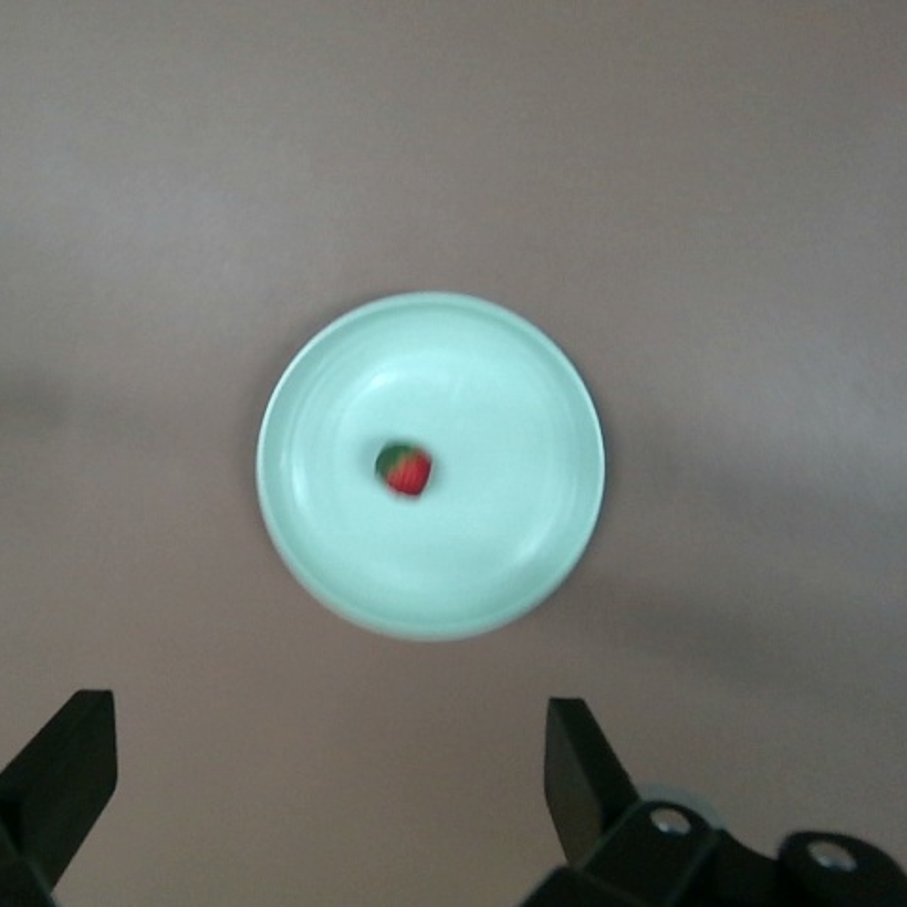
Is the arm less likely to bump nearby things while moving the pale mint-green plate seen at x=444, y=373 than while moving the strawberry seen at x=403, y=463?
No.
From a fixed spot the same distance from both, which of the strawberry seen at x=403, y=463 or the pale mint-green plate seen at x=444, y=373 would need more zoom to fill the frame?
The strawberry.
